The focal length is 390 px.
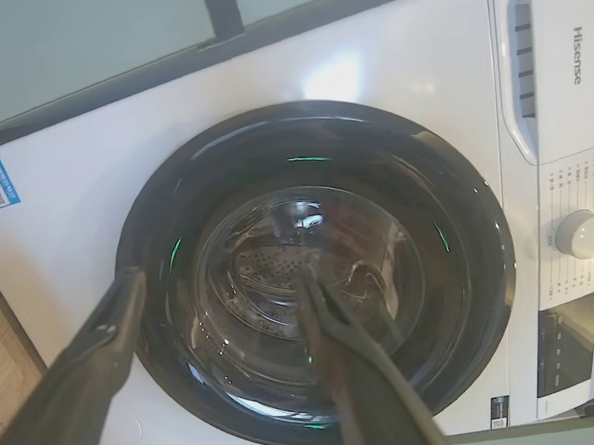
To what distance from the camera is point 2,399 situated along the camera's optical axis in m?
0.50

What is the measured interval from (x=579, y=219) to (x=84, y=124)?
1.911ft

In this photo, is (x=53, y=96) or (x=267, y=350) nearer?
(x=53, y=96)

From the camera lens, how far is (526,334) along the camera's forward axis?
1.794ft

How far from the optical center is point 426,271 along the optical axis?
1.637 ft

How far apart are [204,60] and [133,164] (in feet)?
0.47

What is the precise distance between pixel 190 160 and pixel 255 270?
0.612 ft

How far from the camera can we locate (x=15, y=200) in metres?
0.45

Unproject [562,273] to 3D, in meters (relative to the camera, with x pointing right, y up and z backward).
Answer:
(0.322, -0.063, -0.522)

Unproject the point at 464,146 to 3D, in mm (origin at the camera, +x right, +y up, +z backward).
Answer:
(178, 82, -449)

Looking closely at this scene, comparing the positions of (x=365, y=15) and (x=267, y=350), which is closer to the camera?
(x=365, y=15)

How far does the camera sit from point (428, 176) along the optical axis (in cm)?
42.5

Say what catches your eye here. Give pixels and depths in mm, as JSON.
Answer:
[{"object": "washing machine", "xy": [404, 52], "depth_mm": 400}, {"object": "brand name Hisense", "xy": [577, 55], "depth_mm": 420}]

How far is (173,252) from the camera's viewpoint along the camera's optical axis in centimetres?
46.1

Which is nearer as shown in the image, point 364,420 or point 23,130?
point 364,420

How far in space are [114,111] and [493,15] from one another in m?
0.40

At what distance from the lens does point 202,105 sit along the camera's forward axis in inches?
16.28

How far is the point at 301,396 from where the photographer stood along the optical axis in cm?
54.8
